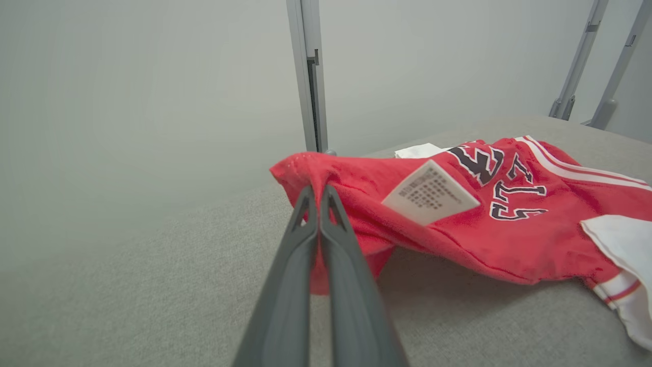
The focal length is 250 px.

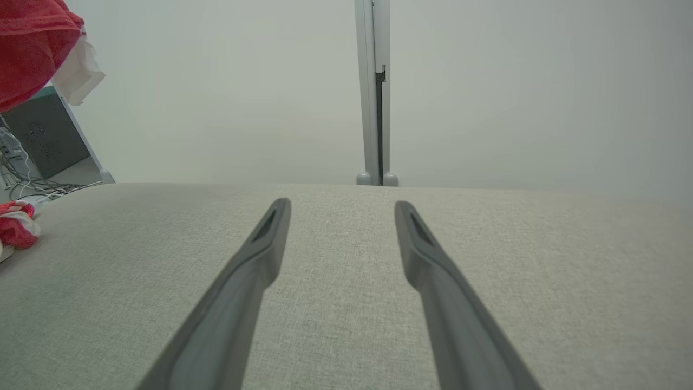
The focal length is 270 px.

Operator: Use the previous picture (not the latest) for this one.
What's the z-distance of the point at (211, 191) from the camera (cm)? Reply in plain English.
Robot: From where the picture was taken, the point at (211, 191) is about 62.2cm away.
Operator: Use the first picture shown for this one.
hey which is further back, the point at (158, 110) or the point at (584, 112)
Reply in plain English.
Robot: Between the point at (158, 110) and the point at (584, 112), the more distant from the lens is the point at (584, 112).
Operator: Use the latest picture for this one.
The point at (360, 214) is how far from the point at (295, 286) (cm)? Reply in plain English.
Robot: The distance from the point at (295, 286) to the point at (360, 214) is 12.8cm.
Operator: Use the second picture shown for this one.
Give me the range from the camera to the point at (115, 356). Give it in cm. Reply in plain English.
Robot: Looking through the camera, the point at (115, 356) is about 19.5cm away.
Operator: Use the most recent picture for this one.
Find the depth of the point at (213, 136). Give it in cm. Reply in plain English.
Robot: The distance from the camera to the point at (213, 136) comes out to 75.0cm.
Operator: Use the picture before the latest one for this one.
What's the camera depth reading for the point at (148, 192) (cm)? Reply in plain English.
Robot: The depth of the point at (148, 192) is 56.5cm.
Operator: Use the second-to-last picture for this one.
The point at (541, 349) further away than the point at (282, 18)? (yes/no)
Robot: no
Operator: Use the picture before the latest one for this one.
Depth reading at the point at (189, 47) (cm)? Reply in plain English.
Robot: The point at (189, 47) lies at roughly 46.5cm from the camera.
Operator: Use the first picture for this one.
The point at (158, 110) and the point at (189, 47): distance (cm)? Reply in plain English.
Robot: distance from the point at (158, 110) to the point at (189, 47) is roughly 14.0cm
